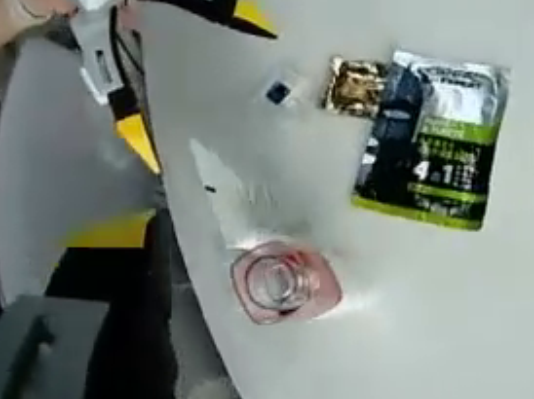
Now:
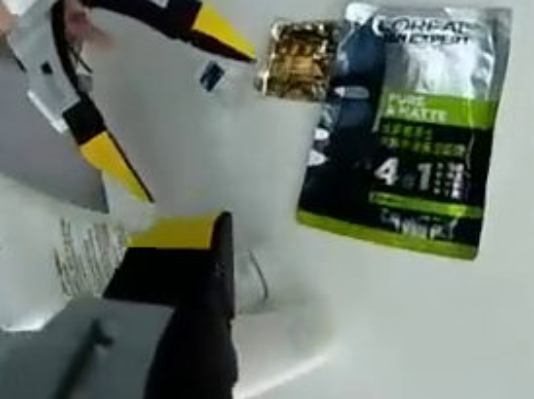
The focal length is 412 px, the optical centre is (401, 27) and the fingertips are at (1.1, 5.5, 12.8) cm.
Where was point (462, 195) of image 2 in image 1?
[473, 188]
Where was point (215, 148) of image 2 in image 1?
[281, 146]
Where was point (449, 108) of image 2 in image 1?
[465, 129]
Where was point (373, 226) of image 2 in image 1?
[408, 207]
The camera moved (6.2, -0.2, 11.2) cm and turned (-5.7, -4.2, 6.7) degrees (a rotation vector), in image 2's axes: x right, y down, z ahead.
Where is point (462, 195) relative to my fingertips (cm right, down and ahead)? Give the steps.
In image 1: (473, 188)
Lens distortion: large, but it mostly cancels out here
Without the rotation = (473, 188) rotated by (5.7, 4.2, -6.7) degrees = (517, 134)
Disparity in y = 134 - 195 = -61 px
Pixels from centre = 134 - 27 = 107 px
Depth = (focal length × move down - pixels from centre × move ahead) / disparity = (412 × (-0.2) - 107 × 11.2) / (-61) = (-82.4 - 1198.4) / (-61) = -1280.8 / (-61) = 21.0 cm
Right of the camera ≈ 3.3 cm
Down from the camera ≈ 9.2 cm
From the fingertips = (right, down, depth) - fingertips = (3.3, 9.2, 21.0) - (1.1, 5.5, 12.8) = (2.2, 3.7, 8.2) cm
Is that point where the fingertips would close? no
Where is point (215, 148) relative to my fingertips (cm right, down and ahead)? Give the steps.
In image 1: (281, 146)
Lens distortion: too large to triangulate
Estimated depth ≈ 27.4 cm
Right of the camera ≈ -13.9 cm
Down from the camera ≈ 9.0 cm
From the fingertips = (right, down, depth) - fingertips = (-13.9, 9.0, 27.4) - (1.1, 5.5, 12.8) = (-15.0, 3.5, 14.6) cm
Is that point where the fingertips would close? no
